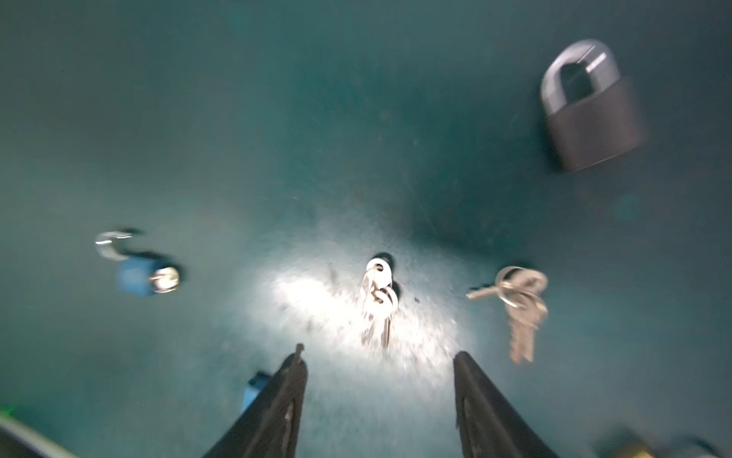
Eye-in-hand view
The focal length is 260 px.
Should a centred tool travel away from or towards the left side of the frame to grab the grey padlock near (596, 126)?
Answer:
Away from
Suppose the image is cut in two down the middle and only the left piece is saved. Is the key near (527, 315) in the saved piece?
Answer:
No
If a crop mistakenly cut the blue padlock near (146, 277) out of the photo, which half was removed, left or right?
Answer:
Left
If a flash went off at the camera, which object would its light reach first, the grey padlock near (596, 126) or the blue padlock near (146, 277)?
Answer:
The grey padlock
Splitting the picture with one vertical line so the blue padlock near (146, 277) and the grey padlock near (596, 126) land on different sides, which side gets the blue padlock near (146, 277): left or right?
Answer:
Left
If both were identical tools, which would look smaller to this wrist camera, the blue padlock near (146, 277) or the grey padlock near (596, 126)?
Answer:
The blue padlock
